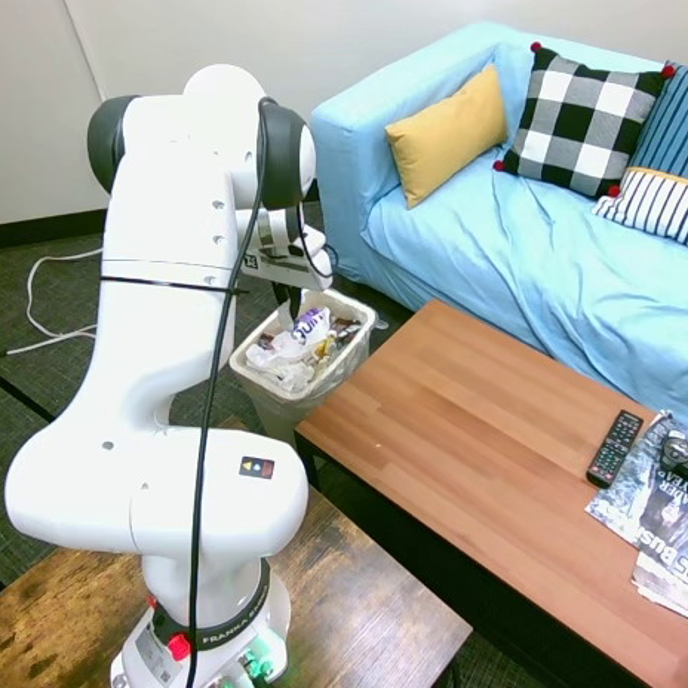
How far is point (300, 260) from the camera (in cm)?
108.5
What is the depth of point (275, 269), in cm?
114.3
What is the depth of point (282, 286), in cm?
117.4
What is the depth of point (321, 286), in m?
1.113
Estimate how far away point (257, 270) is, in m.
1.168
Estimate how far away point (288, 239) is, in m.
0.973
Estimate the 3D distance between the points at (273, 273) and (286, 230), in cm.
20.8
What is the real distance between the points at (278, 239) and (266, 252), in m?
0.130
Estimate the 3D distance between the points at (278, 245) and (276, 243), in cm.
0.7
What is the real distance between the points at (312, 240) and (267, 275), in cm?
13.8
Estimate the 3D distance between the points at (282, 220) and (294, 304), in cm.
27.0
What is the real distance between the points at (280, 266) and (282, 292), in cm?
7.2
